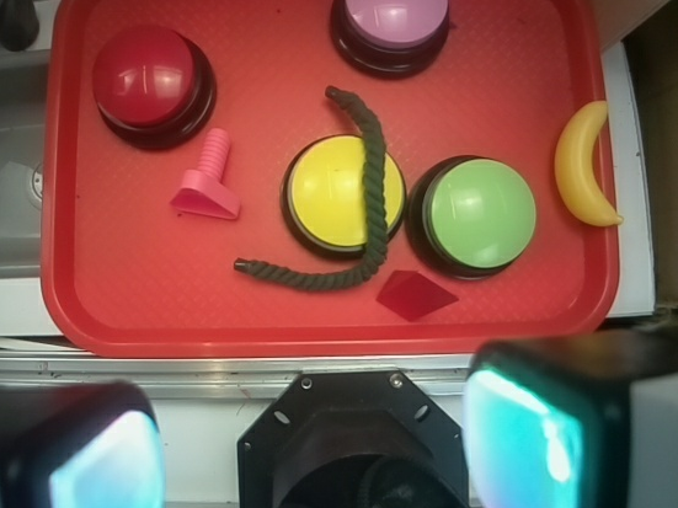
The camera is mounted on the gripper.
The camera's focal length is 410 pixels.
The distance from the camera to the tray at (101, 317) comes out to eleven inches.
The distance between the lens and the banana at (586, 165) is twelve inches.
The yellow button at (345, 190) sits ten inches from the camera.
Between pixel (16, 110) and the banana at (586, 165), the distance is seventeen inches.
